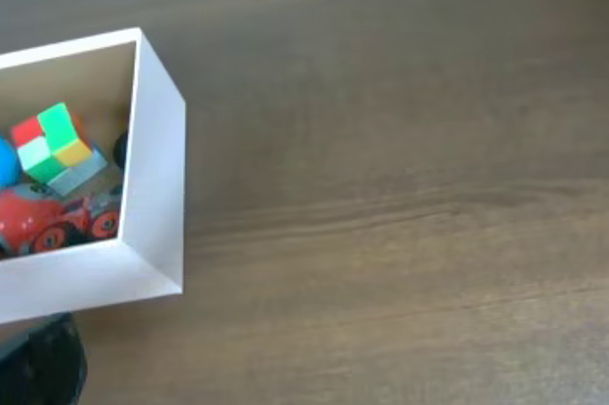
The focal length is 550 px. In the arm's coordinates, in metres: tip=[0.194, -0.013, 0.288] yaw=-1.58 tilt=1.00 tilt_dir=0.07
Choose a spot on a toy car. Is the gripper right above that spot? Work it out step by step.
Toy car: pixel (36, 224)
Where the gripper would land: below the image
Error right in the image ~ -0.270 m
Error up in the image ~ 0.147 m
Image right, in the arm's axes = (cos(yaw), sin(yaw)) = (cos(-1.58), sin(-1.58)) = (-0.009, -1.000)
Image up, in the arm's axes = (-sin(yaw), cos(yaw)) = (1.000, -0.009)
Move = error right * image right + error up * image up = -0.270 * (-0.009, -1.000) + 0.147 * (1.000, -0.009) = (0.149, 0.269) m
Target = tip + move = (0.194, -0.013) + (0.149, 0.269) = (0.343, 0.256) m
Length of the move = sqrt(0.149**2 + 0.269**2) = 0.308 m
Lined up (within 0.02 m)? 0.308 >= 0.02, so no
